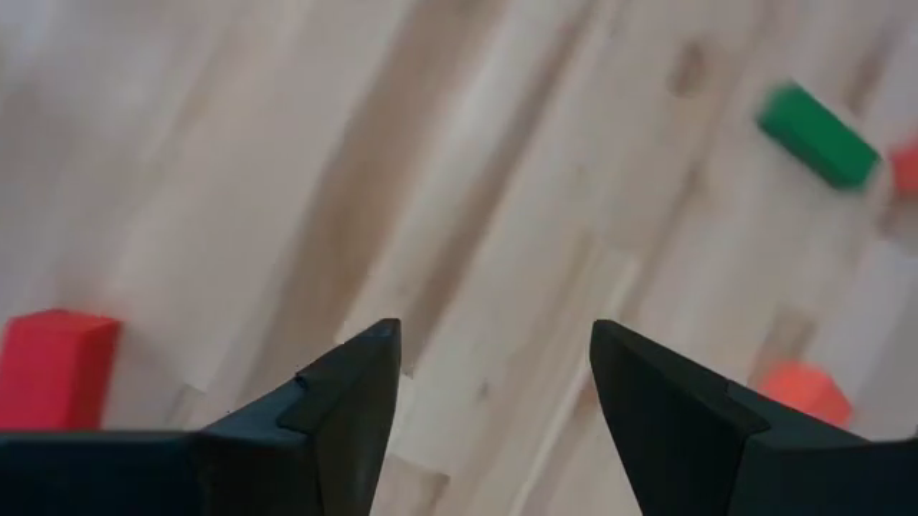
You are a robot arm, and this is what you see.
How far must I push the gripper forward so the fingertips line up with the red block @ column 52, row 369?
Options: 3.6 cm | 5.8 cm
5.8 cm
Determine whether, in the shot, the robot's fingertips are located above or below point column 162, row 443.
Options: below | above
above
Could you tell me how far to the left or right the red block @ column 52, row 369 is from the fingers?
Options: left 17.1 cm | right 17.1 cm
left 17.1 cm
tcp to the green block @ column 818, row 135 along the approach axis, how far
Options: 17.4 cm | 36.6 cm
17.4 cm
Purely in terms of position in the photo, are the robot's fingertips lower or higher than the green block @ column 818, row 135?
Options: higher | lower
lower
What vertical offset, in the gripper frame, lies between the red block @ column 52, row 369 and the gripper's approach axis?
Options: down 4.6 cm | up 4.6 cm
down 4.6 cm
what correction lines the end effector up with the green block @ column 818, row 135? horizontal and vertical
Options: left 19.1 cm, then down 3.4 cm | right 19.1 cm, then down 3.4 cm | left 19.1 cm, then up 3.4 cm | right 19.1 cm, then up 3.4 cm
right 19.1 cm, then up 3.4 cm
